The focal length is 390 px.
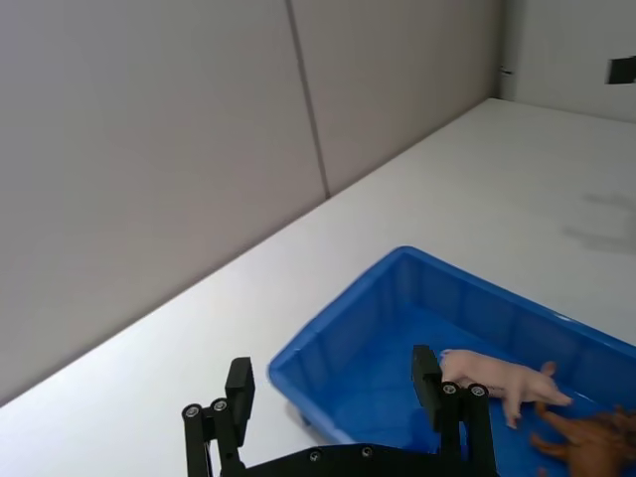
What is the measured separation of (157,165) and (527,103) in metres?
0.65

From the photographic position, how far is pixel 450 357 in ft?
1.06

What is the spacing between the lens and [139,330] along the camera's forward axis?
42.1 cm

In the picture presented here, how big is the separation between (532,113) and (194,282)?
62.8 centimetres

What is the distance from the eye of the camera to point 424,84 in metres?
0.63

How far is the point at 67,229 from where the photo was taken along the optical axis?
1.253ft

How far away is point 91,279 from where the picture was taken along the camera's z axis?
417 mm

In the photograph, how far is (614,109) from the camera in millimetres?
616

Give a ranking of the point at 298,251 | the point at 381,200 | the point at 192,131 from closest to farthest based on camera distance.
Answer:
the point at 192,131 → the point at 298,251 → the point at 381,200

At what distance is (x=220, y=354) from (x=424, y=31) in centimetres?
53.1

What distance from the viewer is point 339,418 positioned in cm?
31.5

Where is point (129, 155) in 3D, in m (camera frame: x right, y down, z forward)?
(-0.192, -0.078, 0.393)

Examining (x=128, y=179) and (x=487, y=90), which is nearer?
(x=128, y=179)

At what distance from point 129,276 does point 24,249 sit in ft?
0.35

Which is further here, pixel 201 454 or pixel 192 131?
pixel 192 131

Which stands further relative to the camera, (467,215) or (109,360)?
(467,215)

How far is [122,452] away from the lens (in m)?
0.32

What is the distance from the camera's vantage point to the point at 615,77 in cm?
29.6

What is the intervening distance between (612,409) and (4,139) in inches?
20.80

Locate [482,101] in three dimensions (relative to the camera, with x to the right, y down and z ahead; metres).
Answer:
(0.315, -0.253, 0.753)

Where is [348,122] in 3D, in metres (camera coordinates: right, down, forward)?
(0.041, -0.158, 0.562)

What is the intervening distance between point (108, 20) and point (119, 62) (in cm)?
3.4

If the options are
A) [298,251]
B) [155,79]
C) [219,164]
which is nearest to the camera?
[155,79]
